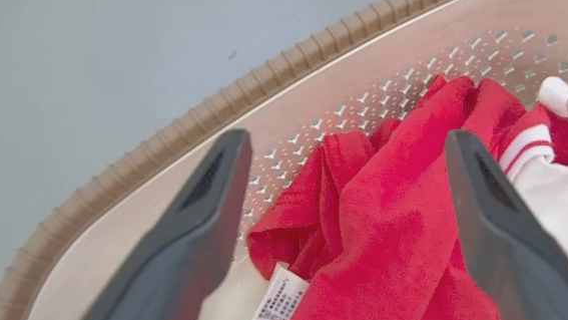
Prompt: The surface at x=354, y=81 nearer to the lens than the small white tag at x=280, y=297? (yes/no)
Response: yes

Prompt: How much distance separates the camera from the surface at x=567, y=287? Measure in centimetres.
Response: 6.6

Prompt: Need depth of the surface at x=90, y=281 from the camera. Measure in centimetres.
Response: 17.0

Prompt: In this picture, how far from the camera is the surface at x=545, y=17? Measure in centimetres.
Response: 19.2

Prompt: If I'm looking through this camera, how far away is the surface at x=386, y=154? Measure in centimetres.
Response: 19.2

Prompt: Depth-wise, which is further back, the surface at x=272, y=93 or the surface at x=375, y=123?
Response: surface at x=375, y=123

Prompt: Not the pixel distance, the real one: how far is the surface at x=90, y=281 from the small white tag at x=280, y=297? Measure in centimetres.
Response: 8.3

